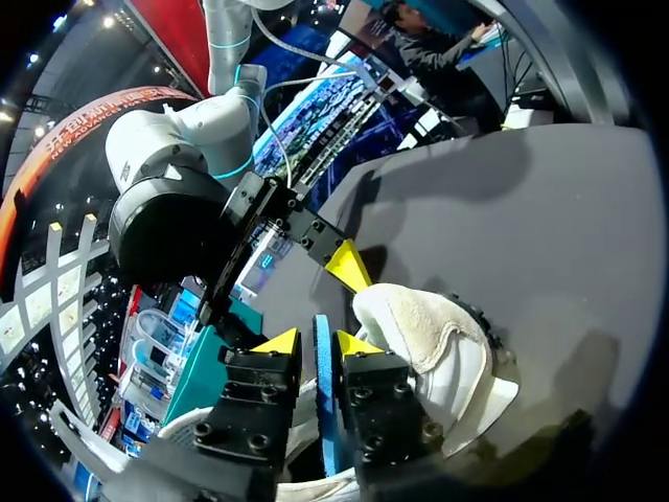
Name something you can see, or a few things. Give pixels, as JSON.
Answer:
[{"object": "insole", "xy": [322, 407]}]

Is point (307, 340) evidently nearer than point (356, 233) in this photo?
Yes

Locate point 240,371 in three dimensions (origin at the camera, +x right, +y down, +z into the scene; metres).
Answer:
(-0.030, 0.043, 0.065)

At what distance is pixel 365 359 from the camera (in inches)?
2.98

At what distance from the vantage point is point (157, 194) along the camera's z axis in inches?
3.57

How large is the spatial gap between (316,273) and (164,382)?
604.7 cm

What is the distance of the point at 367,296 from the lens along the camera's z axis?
91mm

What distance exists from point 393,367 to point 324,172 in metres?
2.365

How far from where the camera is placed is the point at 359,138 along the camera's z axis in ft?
7.228

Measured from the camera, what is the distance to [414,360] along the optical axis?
0.230ft

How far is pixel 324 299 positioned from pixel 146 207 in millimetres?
335

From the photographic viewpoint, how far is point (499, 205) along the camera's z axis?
17.6cm

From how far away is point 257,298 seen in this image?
87.4 cm

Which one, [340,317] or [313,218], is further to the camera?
[340,317]

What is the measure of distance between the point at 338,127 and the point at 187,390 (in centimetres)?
250.3

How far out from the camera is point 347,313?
12.07 inches

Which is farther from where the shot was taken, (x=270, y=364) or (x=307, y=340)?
(x=307, y=340)

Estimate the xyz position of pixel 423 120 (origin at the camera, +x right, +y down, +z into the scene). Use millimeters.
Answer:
(1207, -1610, 2224)
